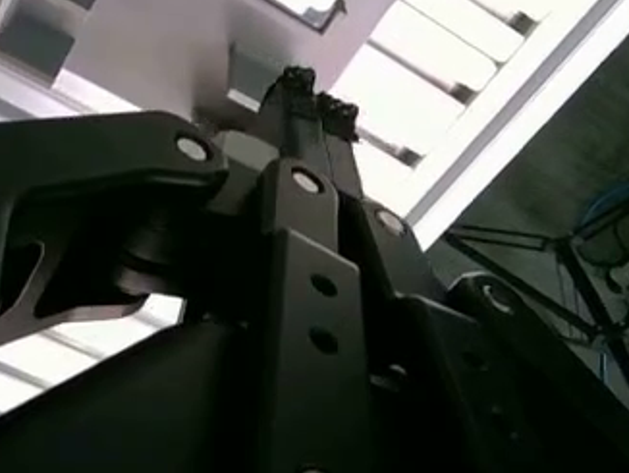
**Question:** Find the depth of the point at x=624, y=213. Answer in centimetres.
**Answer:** 136.1 cm

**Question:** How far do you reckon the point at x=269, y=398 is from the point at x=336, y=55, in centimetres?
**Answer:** 27.4 cm

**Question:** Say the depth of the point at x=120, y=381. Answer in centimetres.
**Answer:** 7.6 cm

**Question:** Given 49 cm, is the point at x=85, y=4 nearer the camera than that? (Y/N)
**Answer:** Y

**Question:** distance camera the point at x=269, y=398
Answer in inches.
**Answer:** 2.9 in

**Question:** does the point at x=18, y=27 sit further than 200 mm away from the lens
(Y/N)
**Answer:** Y

